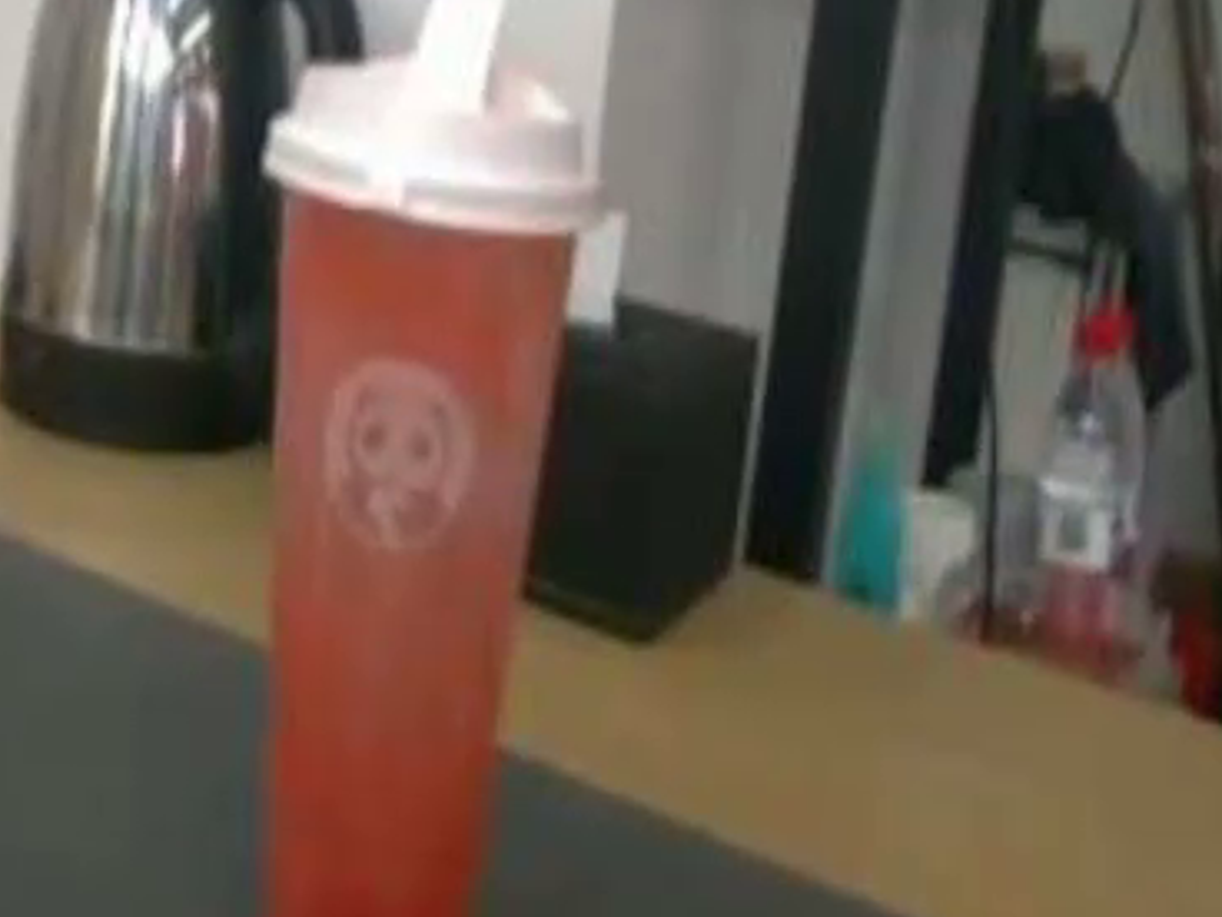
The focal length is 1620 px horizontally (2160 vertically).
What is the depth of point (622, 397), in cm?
71.5
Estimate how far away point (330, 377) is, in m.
0.41
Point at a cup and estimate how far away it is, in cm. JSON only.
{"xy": [400, 593], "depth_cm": 41.1}
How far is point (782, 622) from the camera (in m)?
0.78
